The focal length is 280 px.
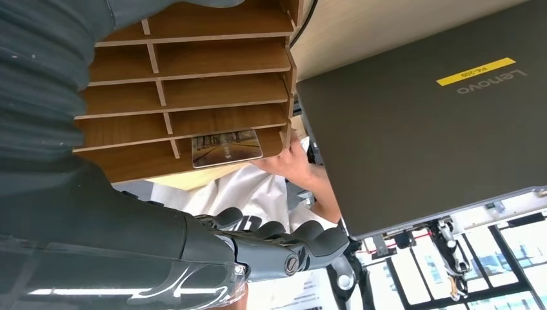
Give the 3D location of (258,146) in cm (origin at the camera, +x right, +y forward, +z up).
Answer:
(-1.2, 23.1, 1.0)

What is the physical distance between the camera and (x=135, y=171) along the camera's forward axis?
247mm

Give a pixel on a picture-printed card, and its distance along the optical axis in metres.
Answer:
(228,147), 0.227 metres

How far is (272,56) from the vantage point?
21.7cm

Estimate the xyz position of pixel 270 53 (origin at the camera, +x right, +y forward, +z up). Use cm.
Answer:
(-0.1, 21.7, 8.2)

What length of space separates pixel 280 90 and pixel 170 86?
9.0 centimetres

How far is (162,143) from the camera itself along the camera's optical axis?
259mm

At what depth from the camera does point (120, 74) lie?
19.2 centimetres

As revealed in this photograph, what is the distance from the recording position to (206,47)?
0.212 m

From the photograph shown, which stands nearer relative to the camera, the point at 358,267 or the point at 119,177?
the point at 119,177

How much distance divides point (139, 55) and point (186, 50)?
0.110ft

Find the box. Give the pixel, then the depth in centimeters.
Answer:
(194, 72), 20.0 centimeters

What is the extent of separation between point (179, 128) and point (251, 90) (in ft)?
0.224

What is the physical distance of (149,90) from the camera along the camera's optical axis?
21.7cm

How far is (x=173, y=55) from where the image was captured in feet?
0.671

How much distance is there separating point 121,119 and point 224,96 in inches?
3.52

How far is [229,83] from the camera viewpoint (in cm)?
23.3

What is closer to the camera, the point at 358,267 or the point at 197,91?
the point at 197,91

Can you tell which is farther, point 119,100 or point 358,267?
point 358,267
